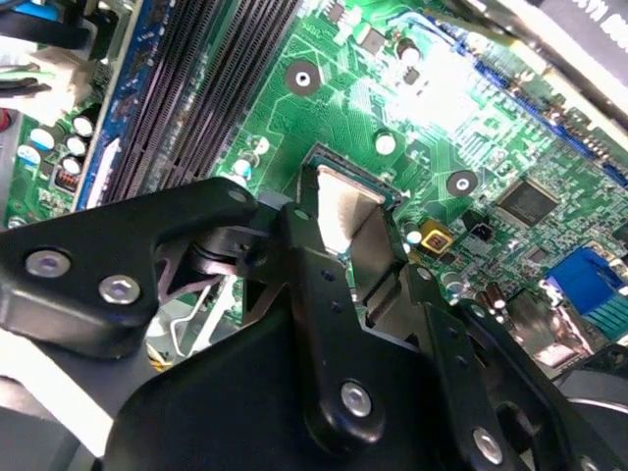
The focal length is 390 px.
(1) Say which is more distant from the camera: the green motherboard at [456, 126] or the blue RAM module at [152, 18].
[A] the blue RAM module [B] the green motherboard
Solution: [B] the green motherboard
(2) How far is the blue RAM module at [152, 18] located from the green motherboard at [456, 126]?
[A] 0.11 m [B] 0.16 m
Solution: [A] 0.11 m
